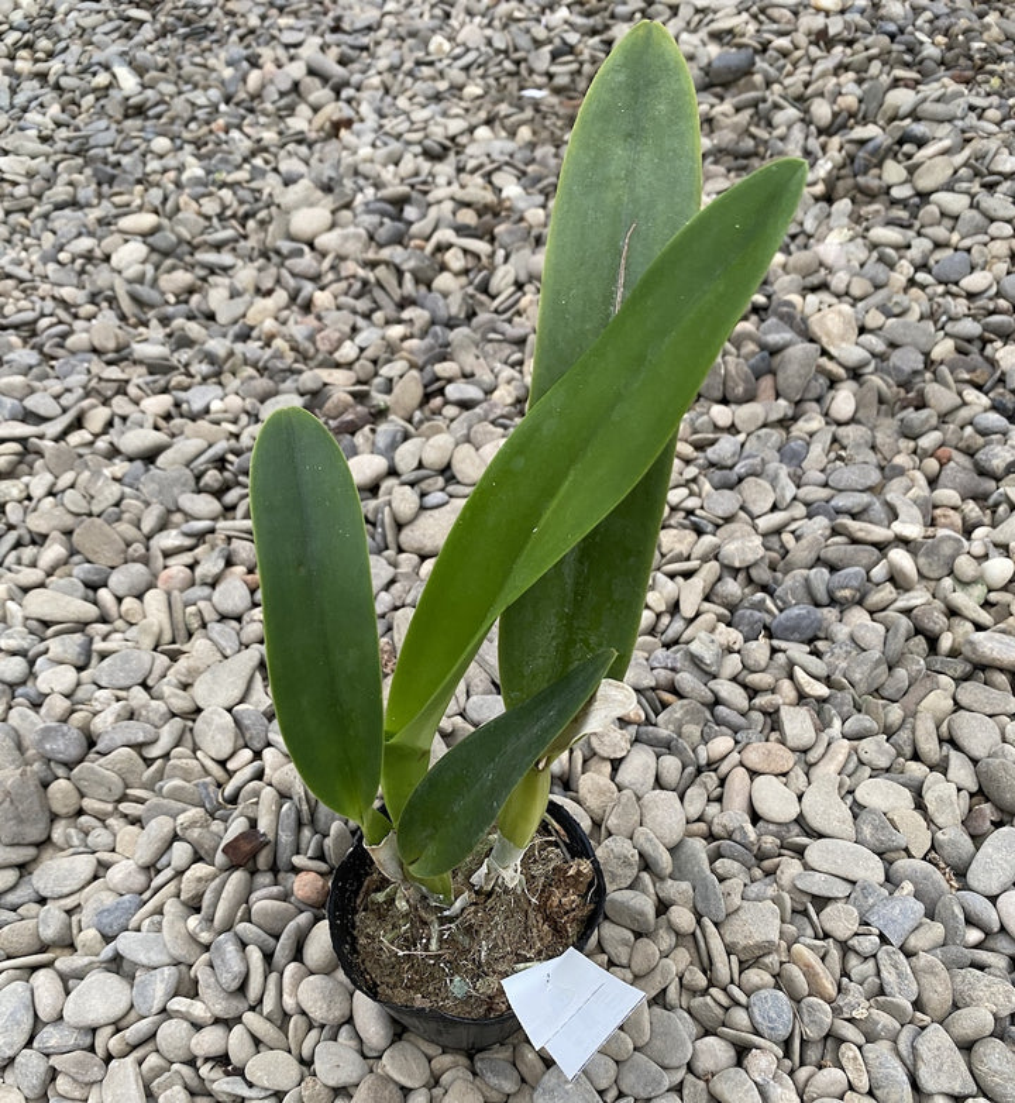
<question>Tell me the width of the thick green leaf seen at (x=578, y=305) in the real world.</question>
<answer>68mm</answer>
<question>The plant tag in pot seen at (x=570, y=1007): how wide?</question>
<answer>48mm</answer>
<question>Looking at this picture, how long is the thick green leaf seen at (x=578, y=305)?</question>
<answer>253mm</answer>
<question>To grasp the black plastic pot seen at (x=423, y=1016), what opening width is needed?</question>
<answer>118mm</answer>
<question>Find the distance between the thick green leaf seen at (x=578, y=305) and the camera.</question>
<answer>622mm</answer>
